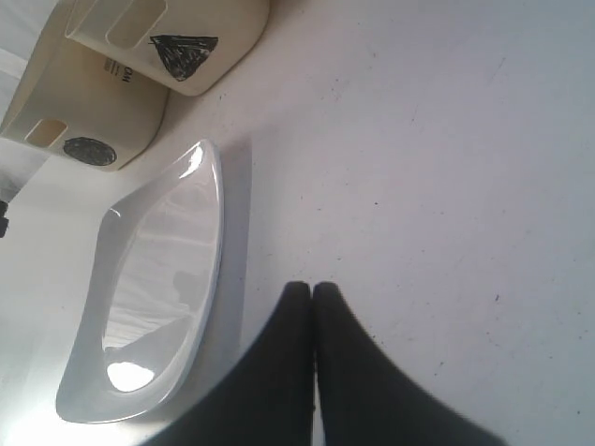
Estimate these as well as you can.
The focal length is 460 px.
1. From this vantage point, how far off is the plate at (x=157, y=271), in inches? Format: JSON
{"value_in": 16.9}
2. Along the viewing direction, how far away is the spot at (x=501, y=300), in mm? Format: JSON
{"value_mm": 205}
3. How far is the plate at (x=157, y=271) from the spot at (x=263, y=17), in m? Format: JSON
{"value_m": 0.281}
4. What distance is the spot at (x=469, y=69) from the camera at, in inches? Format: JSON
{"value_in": 10.5}
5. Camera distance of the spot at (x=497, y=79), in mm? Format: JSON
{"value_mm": 252}
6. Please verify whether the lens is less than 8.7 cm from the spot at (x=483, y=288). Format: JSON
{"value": false}
